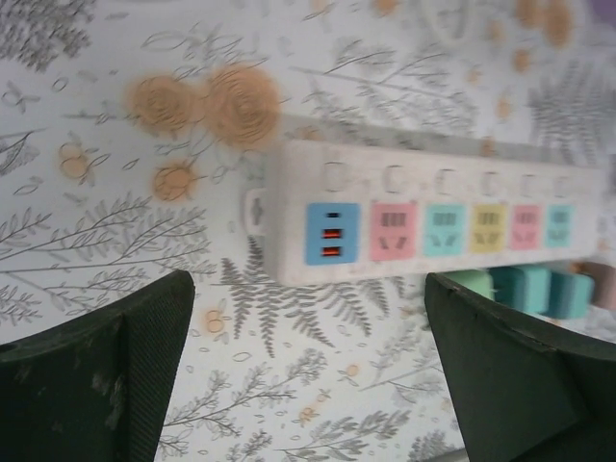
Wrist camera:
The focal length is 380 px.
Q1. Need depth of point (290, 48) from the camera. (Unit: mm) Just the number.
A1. 217

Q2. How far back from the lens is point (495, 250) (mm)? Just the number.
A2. 270

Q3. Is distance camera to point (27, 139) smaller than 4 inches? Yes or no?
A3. No

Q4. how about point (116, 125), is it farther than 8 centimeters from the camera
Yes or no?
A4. Yes

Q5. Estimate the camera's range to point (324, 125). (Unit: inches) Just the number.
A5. 9.2

